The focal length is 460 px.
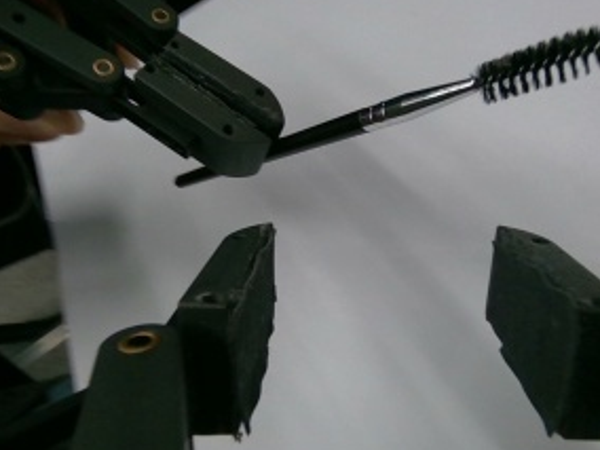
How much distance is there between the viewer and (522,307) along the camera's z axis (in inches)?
3.26

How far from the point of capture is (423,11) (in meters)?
0.326

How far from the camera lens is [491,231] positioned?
0.195 meters

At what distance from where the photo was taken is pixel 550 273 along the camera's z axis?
7.5 centimetres

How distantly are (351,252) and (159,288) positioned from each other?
114 millimetres

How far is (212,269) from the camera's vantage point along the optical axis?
0.276 feet

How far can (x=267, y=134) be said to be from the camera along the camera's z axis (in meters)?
0.146

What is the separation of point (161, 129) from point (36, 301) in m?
1.532

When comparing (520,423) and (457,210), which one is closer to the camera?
(520,423)

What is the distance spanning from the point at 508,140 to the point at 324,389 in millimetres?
148

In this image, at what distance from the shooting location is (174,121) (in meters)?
0.143

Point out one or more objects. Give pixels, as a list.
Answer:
- spoolie brush (419,98)

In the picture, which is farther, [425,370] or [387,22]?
[387,22]

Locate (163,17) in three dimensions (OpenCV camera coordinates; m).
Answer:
(-0.044, -0.067, 0.152)

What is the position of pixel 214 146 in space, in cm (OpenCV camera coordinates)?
(-2.6, -2.4, 14.2)

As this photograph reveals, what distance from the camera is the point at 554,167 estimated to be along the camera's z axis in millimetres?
200

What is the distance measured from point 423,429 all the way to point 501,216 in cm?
9.7

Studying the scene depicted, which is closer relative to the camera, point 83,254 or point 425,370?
point 425,370
